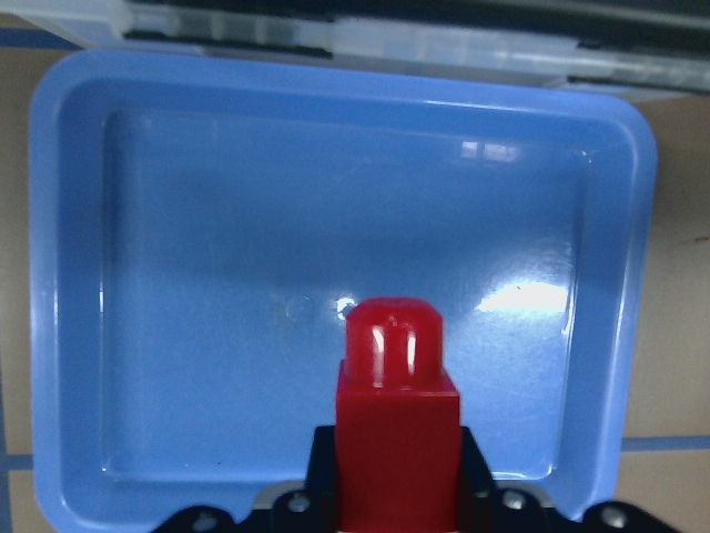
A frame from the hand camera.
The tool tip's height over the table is 0.11 meters.
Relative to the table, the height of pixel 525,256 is 0.00 meters.
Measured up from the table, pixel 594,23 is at 0.12 meters.
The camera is 0.26 meters above the table.
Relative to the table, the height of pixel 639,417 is 0.00 meters.
